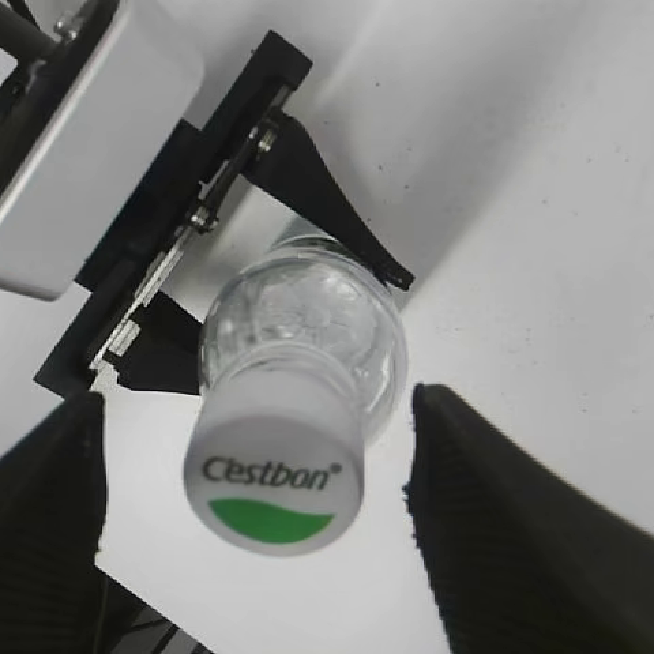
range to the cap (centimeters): 11.3
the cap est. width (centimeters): 3.0
